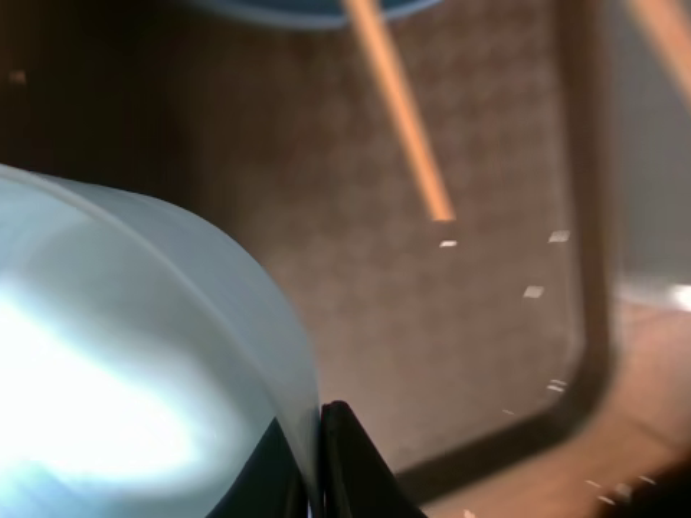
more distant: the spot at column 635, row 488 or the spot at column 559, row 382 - the spot at column 635, row 488
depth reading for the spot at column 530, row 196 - 23 cm
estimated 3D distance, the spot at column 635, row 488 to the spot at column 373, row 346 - 21 cm
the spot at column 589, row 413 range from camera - 24 cm
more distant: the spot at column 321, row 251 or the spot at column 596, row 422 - the spot at column 596, row 422
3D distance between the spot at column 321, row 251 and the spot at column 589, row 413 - 16 cm
